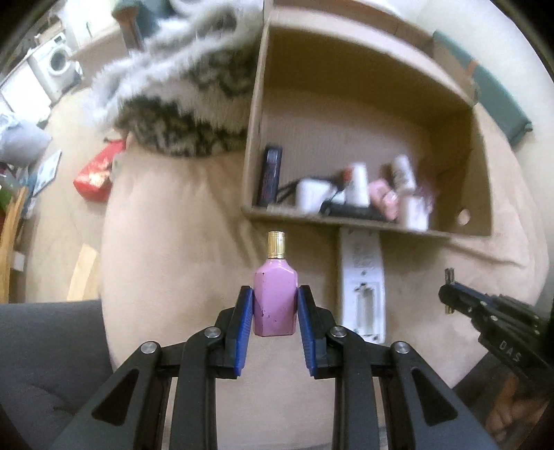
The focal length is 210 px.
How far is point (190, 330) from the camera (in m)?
0.174
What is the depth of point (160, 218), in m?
0.206
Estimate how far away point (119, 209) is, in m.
0.207
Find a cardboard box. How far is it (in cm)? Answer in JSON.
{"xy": [346, 104], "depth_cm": 23.5}
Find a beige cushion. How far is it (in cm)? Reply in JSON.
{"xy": [180, 263], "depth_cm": 19.4}
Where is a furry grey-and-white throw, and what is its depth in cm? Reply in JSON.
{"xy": [180, 104], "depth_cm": 18.4}
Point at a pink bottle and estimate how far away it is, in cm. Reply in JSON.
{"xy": [275, 305], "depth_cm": 11.1}
